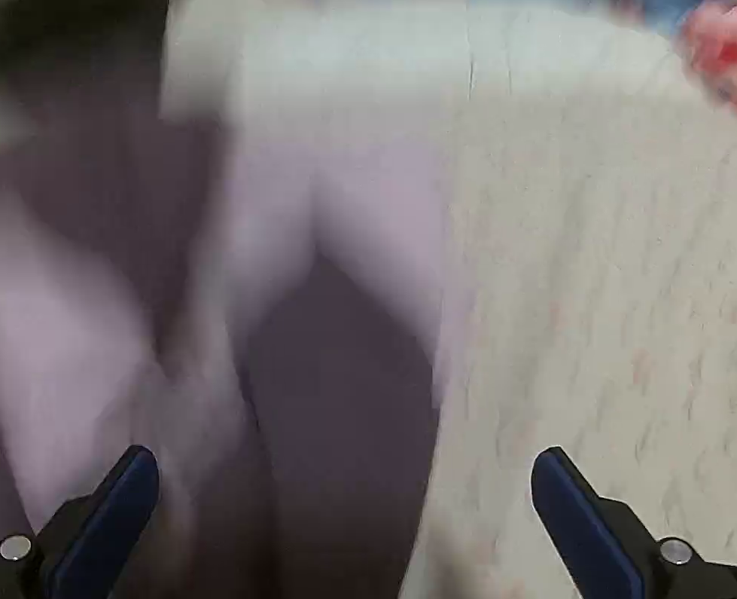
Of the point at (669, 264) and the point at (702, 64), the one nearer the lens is the point at (669, 264).
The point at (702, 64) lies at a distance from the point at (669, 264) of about 523 mm.
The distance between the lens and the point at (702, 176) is 371 mm.
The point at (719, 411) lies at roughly 206 mm from the camera.
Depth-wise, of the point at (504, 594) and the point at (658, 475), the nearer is the point at (504, 594).
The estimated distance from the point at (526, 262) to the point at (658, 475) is 162 mm.
